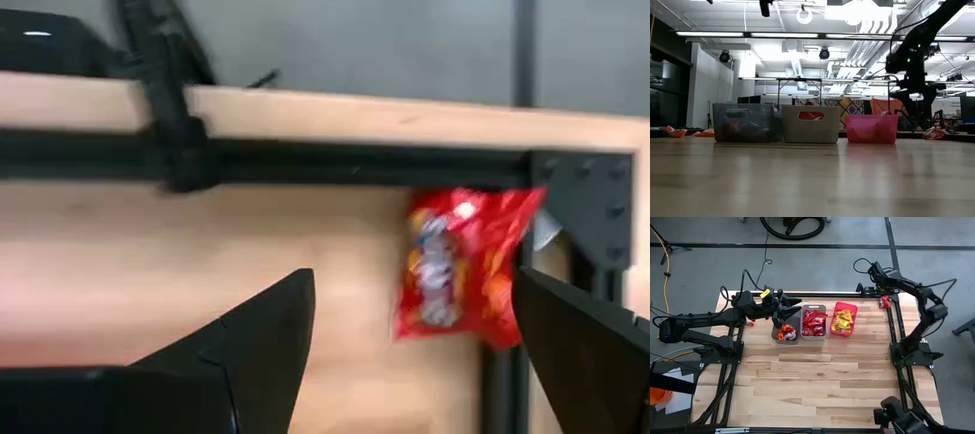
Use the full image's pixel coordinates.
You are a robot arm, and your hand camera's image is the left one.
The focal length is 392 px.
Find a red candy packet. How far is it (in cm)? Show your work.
Position in the image: (458, 276)
Endpoints: (459, 333), (478, 189)
Size in the image = sqrt((478 - 459)^2 + (333 - 189)^2) = 145 px
Physical size ≈ 7.0 cm
Depth = focal length * physical size / size in the image = 392 * 7.0 / 145 = 18.9 cm
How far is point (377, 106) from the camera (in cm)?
19.0
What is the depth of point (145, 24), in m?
0.14
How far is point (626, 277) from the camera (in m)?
0.21
